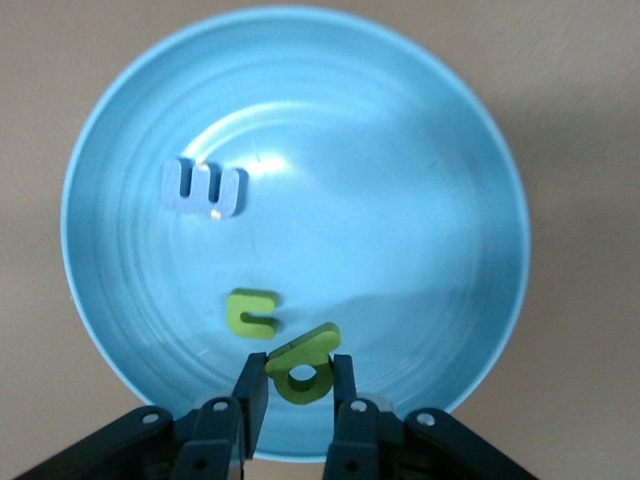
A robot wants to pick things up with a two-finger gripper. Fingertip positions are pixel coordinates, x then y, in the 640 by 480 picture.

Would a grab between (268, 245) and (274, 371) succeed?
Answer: Yes

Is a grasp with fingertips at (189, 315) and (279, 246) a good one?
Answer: No

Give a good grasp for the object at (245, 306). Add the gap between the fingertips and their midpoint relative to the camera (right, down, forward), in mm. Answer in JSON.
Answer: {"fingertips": [[209, 307], [300, 314]], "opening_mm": 47, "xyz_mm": [-34, 33, 193]}

